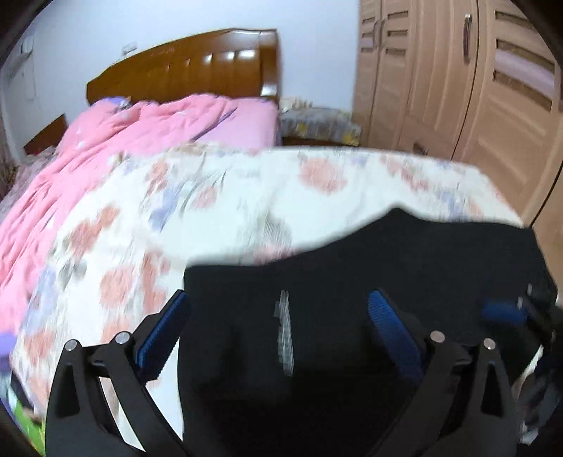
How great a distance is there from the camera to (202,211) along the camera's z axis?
0.309m

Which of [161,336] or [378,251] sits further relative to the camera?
[378,251]

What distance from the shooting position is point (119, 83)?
1.093 metres

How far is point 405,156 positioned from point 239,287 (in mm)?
468

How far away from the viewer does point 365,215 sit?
0.296 metres

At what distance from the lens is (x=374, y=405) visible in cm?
11.9

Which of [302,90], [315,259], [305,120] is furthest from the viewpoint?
[302,90]

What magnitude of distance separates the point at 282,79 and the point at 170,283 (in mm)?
1705

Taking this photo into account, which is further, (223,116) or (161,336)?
(223,116)

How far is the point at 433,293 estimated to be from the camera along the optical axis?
7.43 inches

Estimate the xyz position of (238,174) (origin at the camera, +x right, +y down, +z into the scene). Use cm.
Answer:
(-7.2, -10.0, 37.2)

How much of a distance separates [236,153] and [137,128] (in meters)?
0.813

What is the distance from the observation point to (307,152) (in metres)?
0.425

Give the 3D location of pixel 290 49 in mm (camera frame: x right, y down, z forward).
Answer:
(85, -1359, 1205)

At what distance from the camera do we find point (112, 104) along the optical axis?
101.1cm

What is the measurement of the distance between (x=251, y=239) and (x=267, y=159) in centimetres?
20.3

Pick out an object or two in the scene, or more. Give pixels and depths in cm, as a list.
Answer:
- black pants (352, 334): 16.5 cm
- flowered bedspread (218, 211): 30.7 cm

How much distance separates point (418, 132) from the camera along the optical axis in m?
0.774
